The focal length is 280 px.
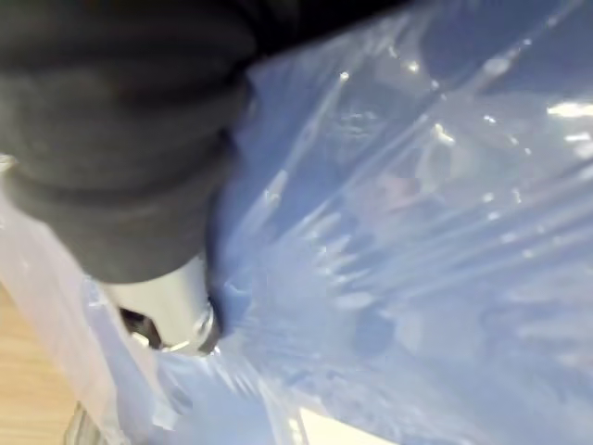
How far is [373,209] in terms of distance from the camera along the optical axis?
0.141m

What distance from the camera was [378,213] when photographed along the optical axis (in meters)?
0.140

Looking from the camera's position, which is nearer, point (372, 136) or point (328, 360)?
point (372, 136)

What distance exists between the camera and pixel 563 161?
0.105 m

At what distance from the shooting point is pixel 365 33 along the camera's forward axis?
11.1cm

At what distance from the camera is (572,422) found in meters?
0.135

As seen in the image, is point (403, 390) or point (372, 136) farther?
point (403, 390)

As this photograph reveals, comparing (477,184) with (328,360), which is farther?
(328,360)

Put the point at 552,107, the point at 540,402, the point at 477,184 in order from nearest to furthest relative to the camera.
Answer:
the point at 552,107 < the point at 477,184 < the point at 540,402

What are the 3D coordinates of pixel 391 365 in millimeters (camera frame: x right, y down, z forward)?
(62, 79, 169)

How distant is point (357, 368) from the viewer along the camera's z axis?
0.179 metres

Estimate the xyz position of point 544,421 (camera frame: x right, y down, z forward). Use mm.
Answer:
(134, 98, 142)

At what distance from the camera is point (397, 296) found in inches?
5.97

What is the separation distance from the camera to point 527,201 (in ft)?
0.371

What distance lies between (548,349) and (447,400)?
0.061 metres

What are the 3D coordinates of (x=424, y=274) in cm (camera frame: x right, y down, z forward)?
(6.8, 2.0, 13.9)

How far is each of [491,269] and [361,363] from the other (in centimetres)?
9.4

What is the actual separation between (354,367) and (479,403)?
0.069 meters

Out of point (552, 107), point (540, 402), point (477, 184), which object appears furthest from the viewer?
point (540, 402)

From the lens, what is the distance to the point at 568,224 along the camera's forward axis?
11.1 cm

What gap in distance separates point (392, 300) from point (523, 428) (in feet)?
0.327

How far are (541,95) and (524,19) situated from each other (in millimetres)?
26

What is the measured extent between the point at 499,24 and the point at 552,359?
0.146m
